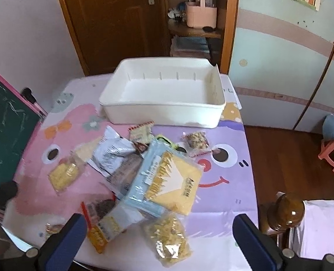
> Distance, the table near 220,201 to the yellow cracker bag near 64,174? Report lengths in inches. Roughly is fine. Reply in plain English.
The 3D distance between the table near 220,201 and the yellow cracker bag near 64,174 comes to 14 in.
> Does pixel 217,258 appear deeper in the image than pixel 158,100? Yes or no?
no
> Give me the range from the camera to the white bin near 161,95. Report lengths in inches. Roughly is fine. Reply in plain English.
Seen from the camera, the white bin near 161,95 lies at a depth of 22 in.
